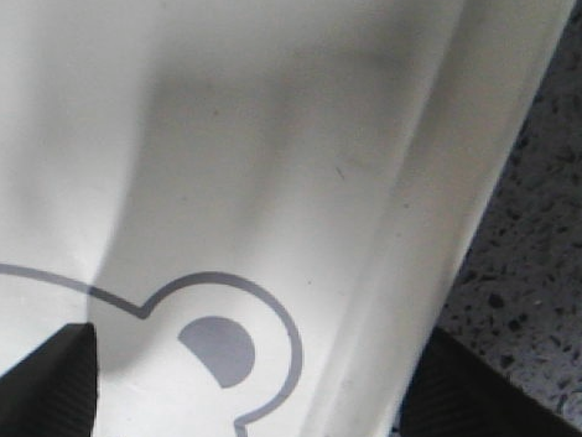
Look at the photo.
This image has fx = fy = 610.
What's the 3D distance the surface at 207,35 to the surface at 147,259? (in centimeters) ~5 centimeters
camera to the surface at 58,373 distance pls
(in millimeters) ~93 millimeters
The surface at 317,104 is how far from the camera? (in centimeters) ~11 centimeters
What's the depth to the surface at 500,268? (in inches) ~5 inches
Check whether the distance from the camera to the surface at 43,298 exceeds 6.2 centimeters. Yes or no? yes
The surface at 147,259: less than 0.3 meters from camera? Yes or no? yes
